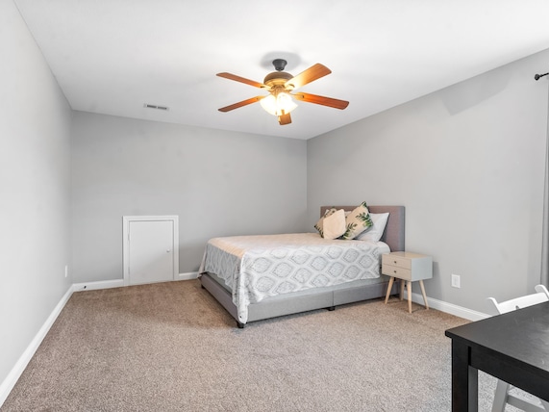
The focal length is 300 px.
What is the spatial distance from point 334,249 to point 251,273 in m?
1.02

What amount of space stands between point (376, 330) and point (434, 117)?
7.82ft

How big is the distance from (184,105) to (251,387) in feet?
10.8

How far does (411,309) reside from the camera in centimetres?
325

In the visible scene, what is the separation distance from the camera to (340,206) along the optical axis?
4.75m

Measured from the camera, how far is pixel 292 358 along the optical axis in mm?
2246

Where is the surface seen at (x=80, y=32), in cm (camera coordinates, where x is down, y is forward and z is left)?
(-132, 228, 148)

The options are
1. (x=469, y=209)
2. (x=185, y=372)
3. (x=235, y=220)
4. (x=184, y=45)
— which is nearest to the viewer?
(x=185, y=372)

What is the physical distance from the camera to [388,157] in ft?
13.0

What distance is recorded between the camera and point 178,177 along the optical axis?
4.68 metres

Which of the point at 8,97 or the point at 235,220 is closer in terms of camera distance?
the point at 8,97

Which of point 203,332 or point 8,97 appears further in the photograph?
point 203,332

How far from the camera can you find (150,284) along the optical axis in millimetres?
4409

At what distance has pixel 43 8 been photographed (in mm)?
2018

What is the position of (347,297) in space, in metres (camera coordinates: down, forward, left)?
(1.03, 3.37, -0.82)

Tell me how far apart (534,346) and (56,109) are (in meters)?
4.02

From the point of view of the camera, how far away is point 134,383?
6.27 ft

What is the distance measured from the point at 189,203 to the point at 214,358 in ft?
9.58

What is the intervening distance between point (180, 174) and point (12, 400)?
3.38 metres

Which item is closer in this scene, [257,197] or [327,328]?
[327,328]

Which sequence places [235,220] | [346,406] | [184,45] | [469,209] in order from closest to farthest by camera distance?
[346,406] < [184,45] < [469,209] < [235,220]

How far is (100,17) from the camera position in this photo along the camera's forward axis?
2111 millimetres

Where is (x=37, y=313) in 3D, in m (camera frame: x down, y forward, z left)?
(0.86, 2.41, 1.91)
